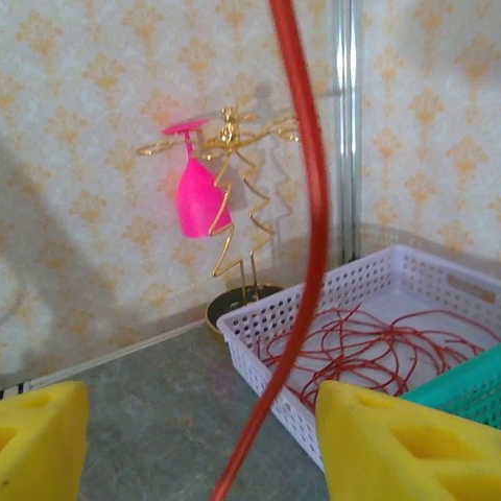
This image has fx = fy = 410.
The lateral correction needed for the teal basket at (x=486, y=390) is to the right.
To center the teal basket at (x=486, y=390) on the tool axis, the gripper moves 26.2 centimetres right and 21.0 centimetres down.
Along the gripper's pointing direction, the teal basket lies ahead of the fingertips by 20.9 centimetres.
